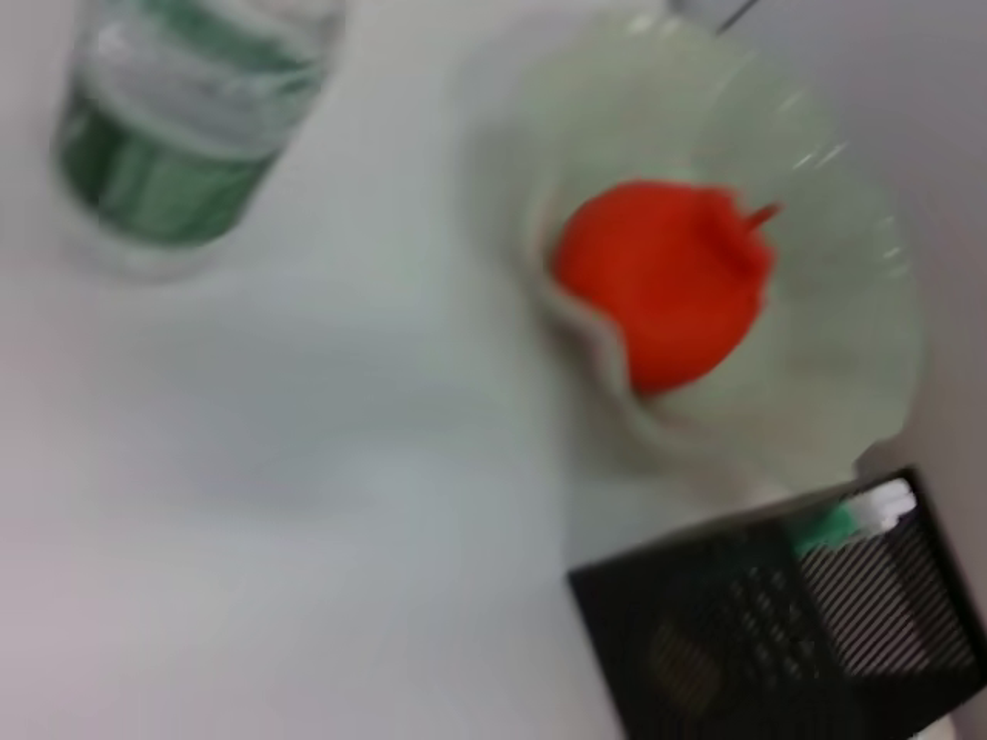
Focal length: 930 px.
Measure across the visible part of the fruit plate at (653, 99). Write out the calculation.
True size ≈ 20.2 cm
Edge pixels: (568, 47), (860, 454)
Size in pixels = √((860 − 568)² + (454 − 47)²) = 501 px
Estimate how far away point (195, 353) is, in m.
0.31
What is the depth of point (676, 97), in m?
0.43
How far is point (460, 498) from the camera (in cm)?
34.0
